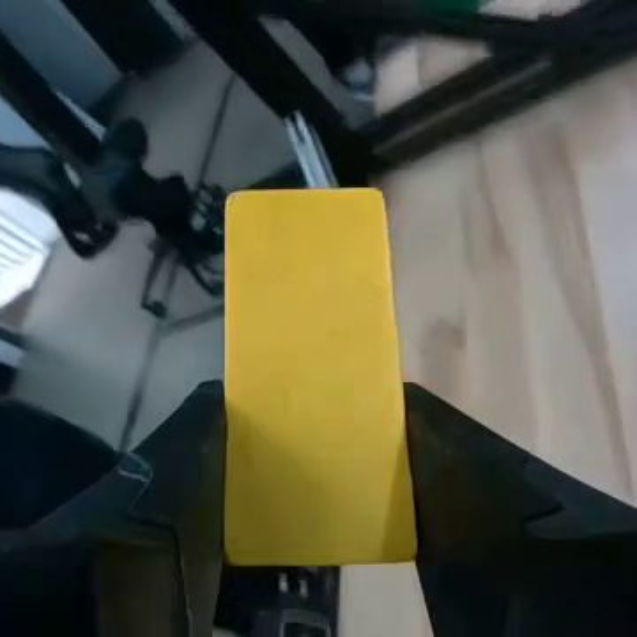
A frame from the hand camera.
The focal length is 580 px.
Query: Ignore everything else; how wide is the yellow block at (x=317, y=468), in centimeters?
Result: A grasp on the yellow block at (x=317, y=468) requires a jaw opening of about 2.8 cm.
